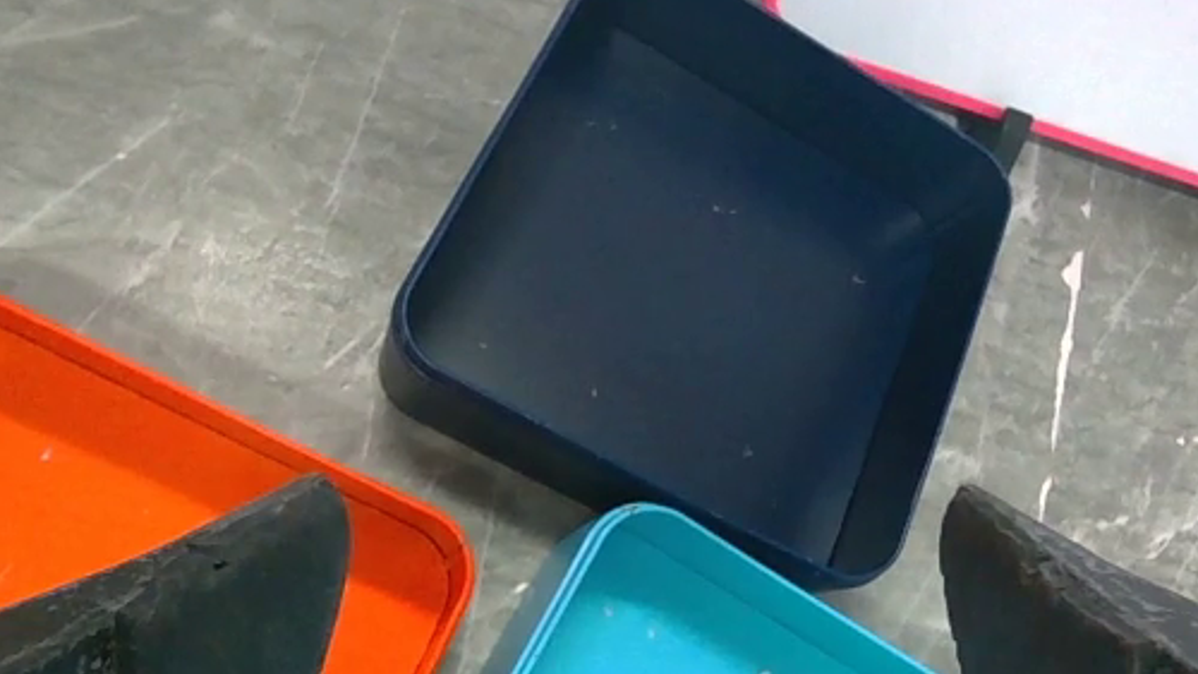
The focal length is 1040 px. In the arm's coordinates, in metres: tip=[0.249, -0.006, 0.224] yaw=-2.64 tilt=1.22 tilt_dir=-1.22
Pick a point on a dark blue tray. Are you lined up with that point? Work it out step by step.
Dark blue tray: pixel (688, 301)
Spot straight below the gripper: (444, 598)
Gap right in the image ≈ 0.090 m
Gap up in the image ≈ 0.120 m
Image right, in the arm's axes = (cos(yaw), sin(yaw)) = (cos(-2.64), sin(-2.64)) = (-0.877, -0.481)
Image up, in the arm's axes = (-sin(yaw), cos(yaw)) = (0.481, -0.877)
Move = gap right · image right + gap up · image up = 0.090 · (-0.877, -0.481) + 0.120 · (0.481, -0.877) = (-0.021, -0.149) m
Target = tip + move = (0.249, -0.006) + (-0.021, -0.149) = (0.228, -0.155) m
Length of the move = √((-0.021)² + (-0.149)²) = 0.150 m
Lined up (within 0.02 m)? 0.150 ≥ 0.02, so no
